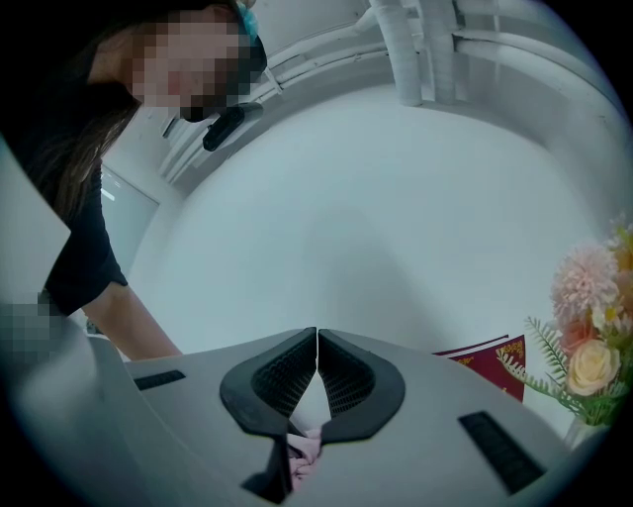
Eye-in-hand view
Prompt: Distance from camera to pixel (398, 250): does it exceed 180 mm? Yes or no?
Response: yes

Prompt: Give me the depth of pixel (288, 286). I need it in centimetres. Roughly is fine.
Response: roughly 37 cm

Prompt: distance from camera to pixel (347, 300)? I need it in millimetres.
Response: roughly 300 mm

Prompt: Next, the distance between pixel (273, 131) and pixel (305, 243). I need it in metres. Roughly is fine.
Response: roughly 1.20 m

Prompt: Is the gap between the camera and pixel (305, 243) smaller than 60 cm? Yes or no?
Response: yes

